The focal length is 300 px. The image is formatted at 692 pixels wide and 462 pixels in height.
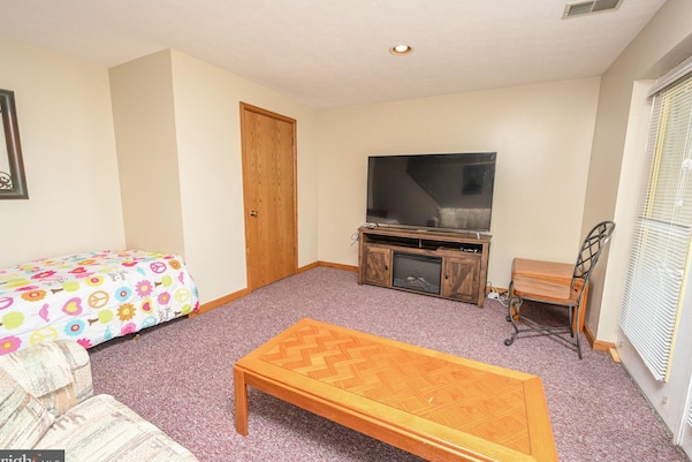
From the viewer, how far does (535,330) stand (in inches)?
95.0

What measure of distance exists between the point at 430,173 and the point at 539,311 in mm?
1859

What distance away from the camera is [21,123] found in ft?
8.35

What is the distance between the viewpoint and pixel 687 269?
1.50m

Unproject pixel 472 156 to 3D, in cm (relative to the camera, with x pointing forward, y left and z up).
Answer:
(318, -138, 81)

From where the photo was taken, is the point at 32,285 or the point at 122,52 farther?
the point at 122,52

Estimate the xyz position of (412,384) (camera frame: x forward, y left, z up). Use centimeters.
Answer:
(130, -29, -67)

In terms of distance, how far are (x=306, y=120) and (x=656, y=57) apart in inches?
137

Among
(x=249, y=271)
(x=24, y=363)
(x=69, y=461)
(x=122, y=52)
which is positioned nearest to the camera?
(x=69, y=461)

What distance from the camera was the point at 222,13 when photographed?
195 centimetres

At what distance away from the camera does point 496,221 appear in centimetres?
346

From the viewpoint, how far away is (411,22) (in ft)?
6.54

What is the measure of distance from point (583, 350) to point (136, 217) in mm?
4213

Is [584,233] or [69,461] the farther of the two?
[584,233]

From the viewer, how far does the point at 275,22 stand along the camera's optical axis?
80.2 inches

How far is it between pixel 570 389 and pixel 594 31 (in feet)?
7.93

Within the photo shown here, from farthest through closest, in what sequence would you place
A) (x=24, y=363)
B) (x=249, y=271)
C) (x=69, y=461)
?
(x=249, y=271) → (x=24, y=363) → (x=69, y=461)

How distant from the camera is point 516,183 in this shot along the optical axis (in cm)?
331

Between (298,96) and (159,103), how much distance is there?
1607 mm

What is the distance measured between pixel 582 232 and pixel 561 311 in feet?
2.78

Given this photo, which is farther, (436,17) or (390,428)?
(436,17)

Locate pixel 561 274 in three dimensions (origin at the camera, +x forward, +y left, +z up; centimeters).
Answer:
(269, -198, -40)

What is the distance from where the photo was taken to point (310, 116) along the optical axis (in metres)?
4.27
